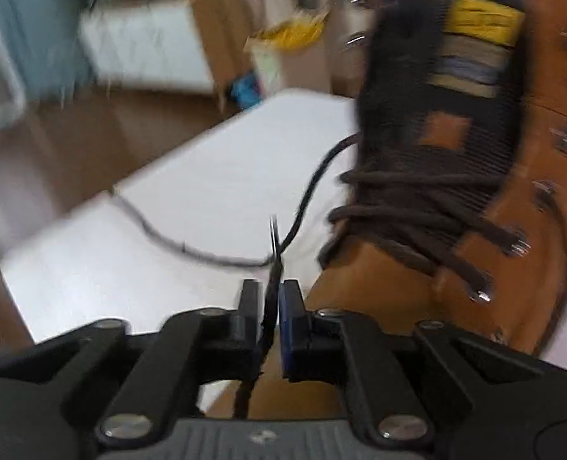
Input: Between the point at (x=488, y=322) and the point at (x=213, y=76), what's closest to the camera?
A) the point at (x=213, y=76)
B) the point at (x=488, y=322)
Output: B) the point at (x=488, y=322)
Input: From the viewpoint of this shot, is the point at (x=6, y=219) under 14 feet away?
A) No
B) Yes
Output: B) Yes
Input: please estimate depth for the point at (x=177, y=12)
A) 6.3 feet
B) 9.0 feet
Output: A) 6.3 feet
Input: Where along the depth axis is the point at (x=555, y=168), counting from the camera?
A) 0.5 feet
B) 0.3 feet
Output: A) 0.5 feet
Input: Report the depth value at the point at (x=72, y=161).
A) 7.5 feet
B) 34.1 feet
C) 16.0 feet
Output: A) 7.5 feet
Input: Tell me the distance from the viewpoint to the point at (x=51, y=94).
A) 10.5 feet
B) 21.5 feet
Output: A) 10.5 feet
